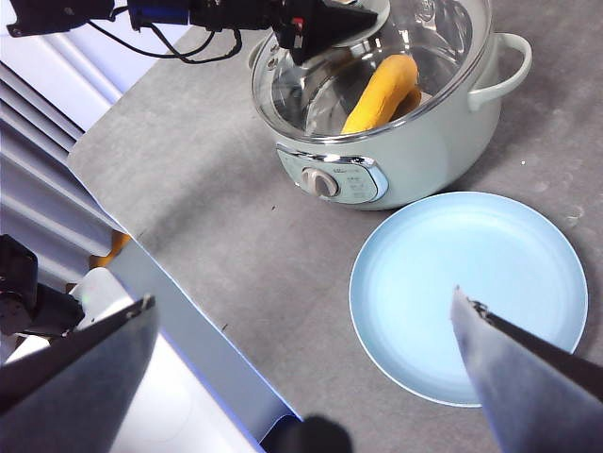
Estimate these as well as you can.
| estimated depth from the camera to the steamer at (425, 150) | 38.6 cm |
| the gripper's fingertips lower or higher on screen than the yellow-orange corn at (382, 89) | lower |
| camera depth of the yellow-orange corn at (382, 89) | 45.2 cm |
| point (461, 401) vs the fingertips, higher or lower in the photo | lower |
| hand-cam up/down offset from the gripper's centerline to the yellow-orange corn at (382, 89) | 4.3 cm up |
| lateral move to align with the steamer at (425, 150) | 10.6 cm right |
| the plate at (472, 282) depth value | 39.9 cm |
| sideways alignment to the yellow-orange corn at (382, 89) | 7.9 cm right |
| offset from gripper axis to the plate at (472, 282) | 15.4 cm right, then 12.2 cm down |
